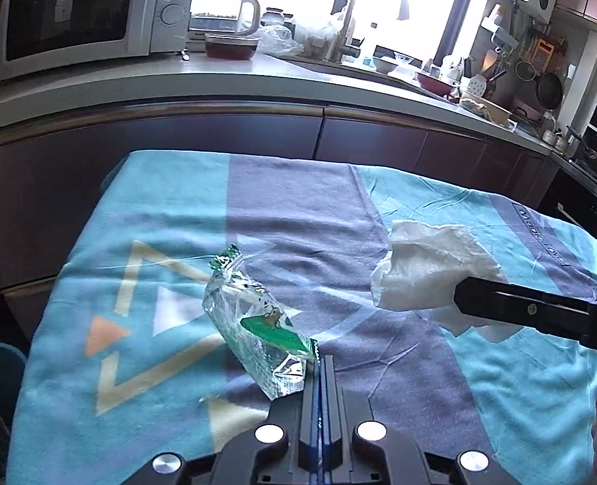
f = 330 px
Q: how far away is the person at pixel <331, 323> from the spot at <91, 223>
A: Not in the image.
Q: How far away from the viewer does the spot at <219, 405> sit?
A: Approx. 161 mm.
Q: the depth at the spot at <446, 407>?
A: Approx. 185 mm.
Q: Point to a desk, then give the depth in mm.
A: <529, 391>, 204 mm
